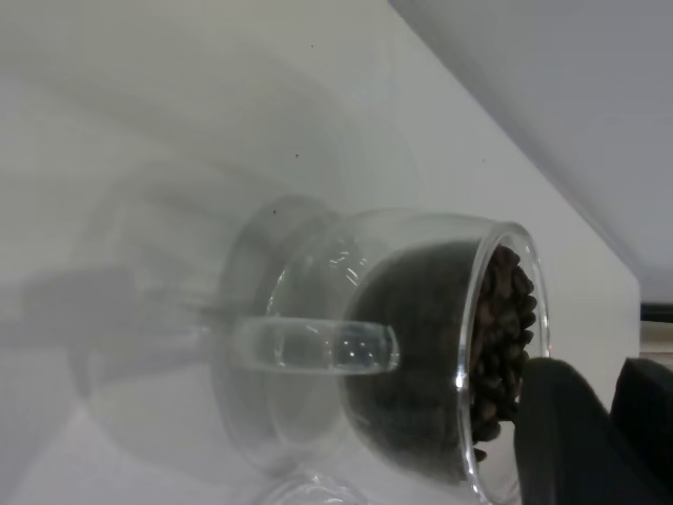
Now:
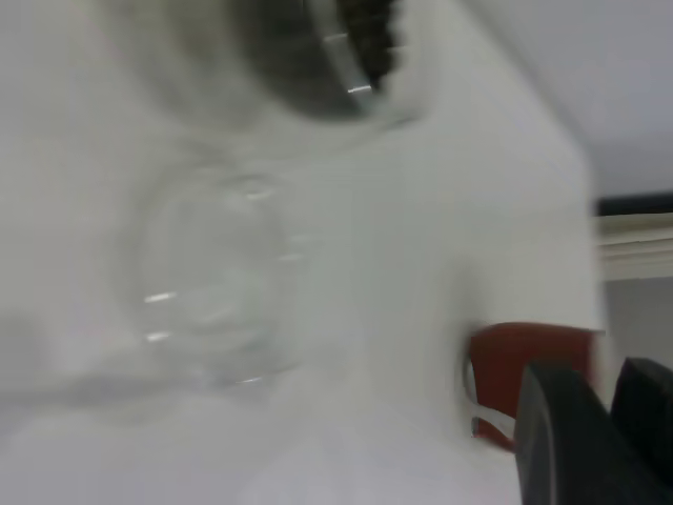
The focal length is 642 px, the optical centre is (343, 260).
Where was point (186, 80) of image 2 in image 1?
[275, 395]
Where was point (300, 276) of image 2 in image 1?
out of view
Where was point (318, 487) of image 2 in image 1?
out of view
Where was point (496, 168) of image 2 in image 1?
[554, 341]
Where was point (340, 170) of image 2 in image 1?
hidden
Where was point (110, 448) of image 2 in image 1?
out of view
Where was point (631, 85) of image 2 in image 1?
out of view
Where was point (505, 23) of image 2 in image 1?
[572, 188]
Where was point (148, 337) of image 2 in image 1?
out of view
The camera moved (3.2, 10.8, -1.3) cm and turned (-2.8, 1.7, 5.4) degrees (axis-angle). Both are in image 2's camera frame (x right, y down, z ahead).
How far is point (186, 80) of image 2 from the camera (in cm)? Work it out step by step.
In image 1: (275, 395)
Lens distortion: small
With the camera's turn undone = (275, 395) rotated by (2.8, -1.7, -5.4) degrees = (268, 370)
Parallax in y = 370 − 80 = 290 px
Pixels from centre = 370 − 260 = 110 px
Depth = (focal length × move down − pixels from centre × move ahead) / parallax = (642 × 10.8 − 110 × (-1.3)) / 290 = (6933.6 − (-143)) / 290 = 7076.6 / 290 = 24.4 cm
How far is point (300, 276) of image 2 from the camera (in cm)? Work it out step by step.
In image 1: out of view, so can't triangulate
Estimated depth ≈ 29.9 cm
